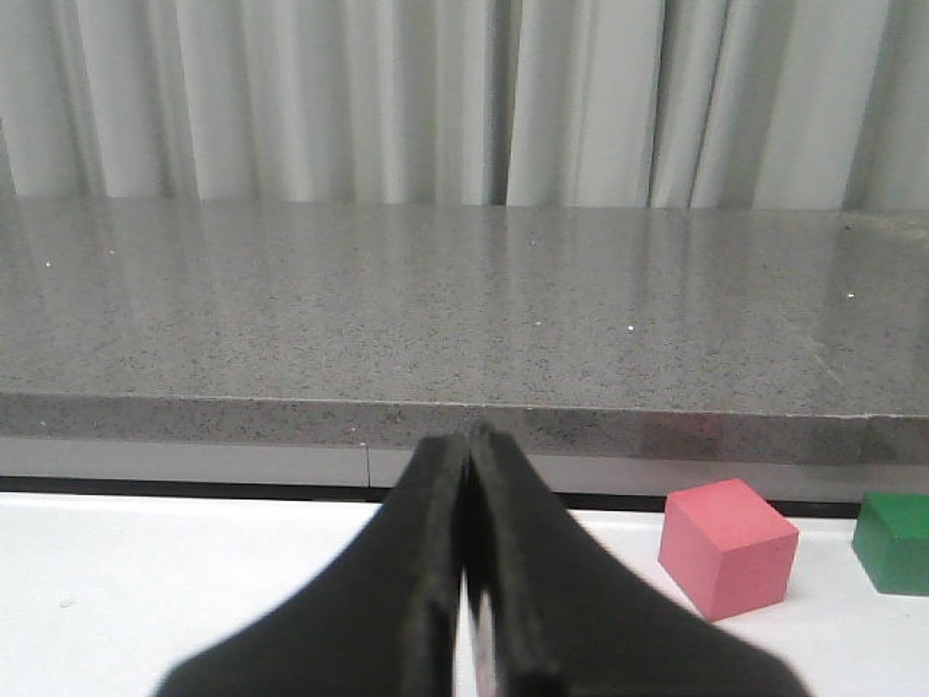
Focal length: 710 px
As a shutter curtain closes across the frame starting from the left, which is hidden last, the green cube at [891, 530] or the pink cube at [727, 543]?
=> The green cube
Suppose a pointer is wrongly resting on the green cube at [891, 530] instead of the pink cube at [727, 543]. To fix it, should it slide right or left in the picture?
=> Left
